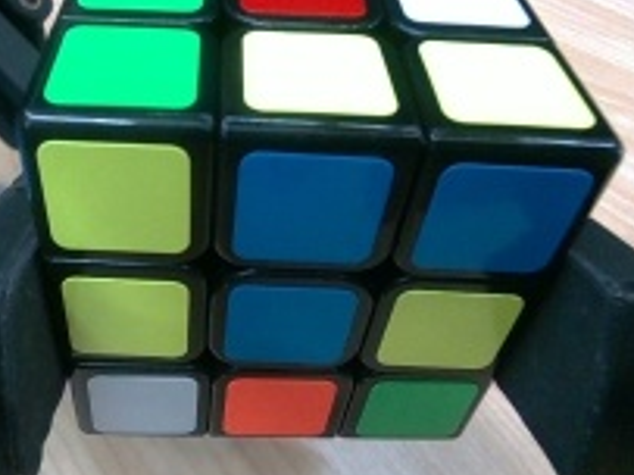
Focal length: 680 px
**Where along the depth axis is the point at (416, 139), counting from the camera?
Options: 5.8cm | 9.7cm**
5.8cm

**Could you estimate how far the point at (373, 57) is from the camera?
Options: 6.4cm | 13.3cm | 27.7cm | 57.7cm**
6.4cm

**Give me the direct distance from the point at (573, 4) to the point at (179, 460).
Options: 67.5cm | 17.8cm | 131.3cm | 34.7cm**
34.7cm

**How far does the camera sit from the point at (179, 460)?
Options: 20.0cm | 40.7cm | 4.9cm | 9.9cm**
20.0cm

